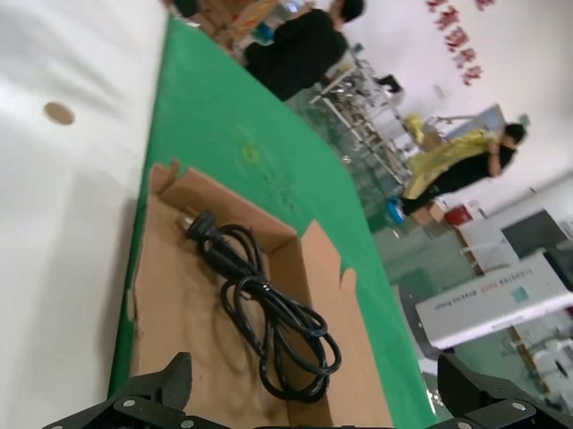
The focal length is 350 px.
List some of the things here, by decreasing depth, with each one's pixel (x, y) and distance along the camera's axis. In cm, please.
- red box: [458, 215]; 635.9 cm
- black monitor: [539, 231]; 562.7 cm
- metal frame cart: [354, 96]; 513.4 cm
- white robot arm box: [541, 284]; 199.8 cm
- black power cable: [232, 251]; 36.0 cm
- brown cardboard box: [176, 305]; 31.8 cm

